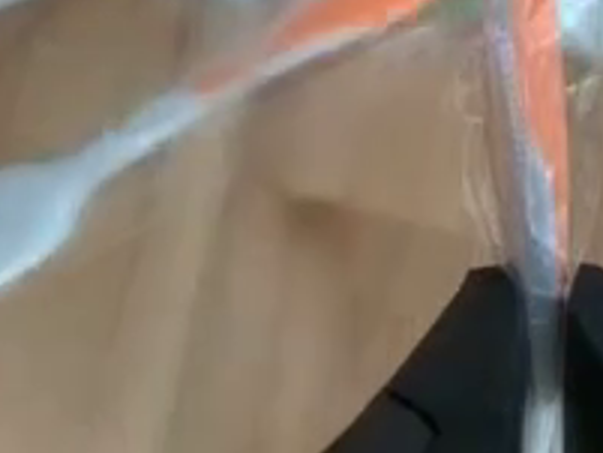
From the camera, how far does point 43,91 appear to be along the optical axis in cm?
15.0

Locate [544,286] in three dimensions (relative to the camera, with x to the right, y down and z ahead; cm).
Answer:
(2.5, 0.6, 9.7)

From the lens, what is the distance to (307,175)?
152 millimetres

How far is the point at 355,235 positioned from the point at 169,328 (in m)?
0.03

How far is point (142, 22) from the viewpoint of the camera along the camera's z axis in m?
0.15

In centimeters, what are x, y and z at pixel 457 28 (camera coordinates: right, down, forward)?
(2.4, -3.0, 14.4)

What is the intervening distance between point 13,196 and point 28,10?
0.03 metres

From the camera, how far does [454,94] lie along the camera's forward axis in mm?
146

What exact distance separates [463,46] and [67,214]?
0.06m

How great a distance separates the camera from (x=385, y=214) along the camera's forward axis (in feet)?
0.50

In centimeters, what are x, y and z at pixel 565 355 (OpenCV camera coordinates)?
(2.4, 1.2, 8.6)

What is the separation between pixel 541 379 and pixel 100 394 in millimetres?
89

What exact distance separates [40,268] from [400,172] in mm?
57

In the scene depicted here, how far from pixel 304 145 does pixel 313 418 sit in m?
0.04

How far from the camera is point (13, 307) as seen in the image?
159mm

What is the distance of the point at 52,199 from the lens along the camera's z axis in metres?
0.14

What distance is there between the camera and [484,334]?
8.5 centimetres

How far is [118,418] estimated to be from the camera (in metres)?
0.16
